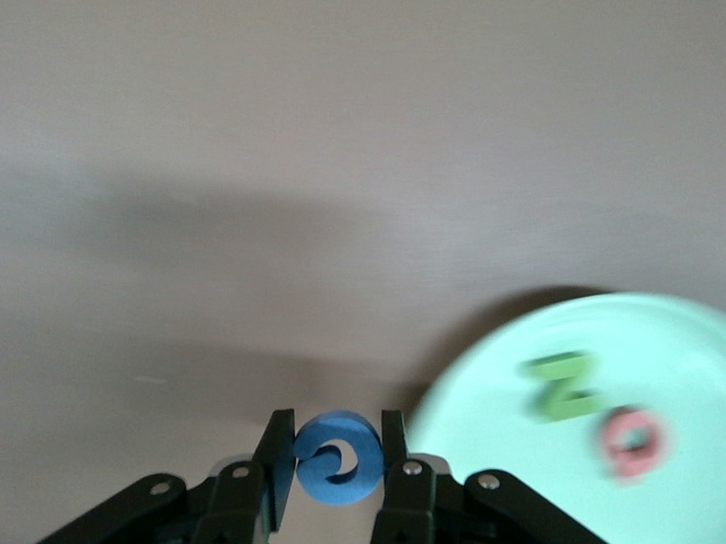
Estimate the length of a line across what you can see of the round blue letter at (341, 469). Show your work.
Actual size ~ 3.0 cm
Opposite edges: (330, 413), (348, 503)
Size in the image = sqrt((348 - 330)**2 + (503 - 413)**2) = 92 px
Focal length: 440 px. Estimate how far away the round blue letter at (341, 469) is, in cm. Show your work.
Distance = focal length * actual size / size in the image = 440 * 3.0 / 92 = 14.3 cm
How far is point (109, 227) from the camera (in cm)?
19.8
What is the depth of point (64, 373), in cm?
20.2
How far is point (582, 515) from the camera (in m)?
0.221
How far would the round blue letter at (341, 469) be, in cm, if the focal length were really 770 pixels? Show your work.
Distance = focal length * actual size / size in the image = 770 * 3.0 / 92 = 25.1 cm
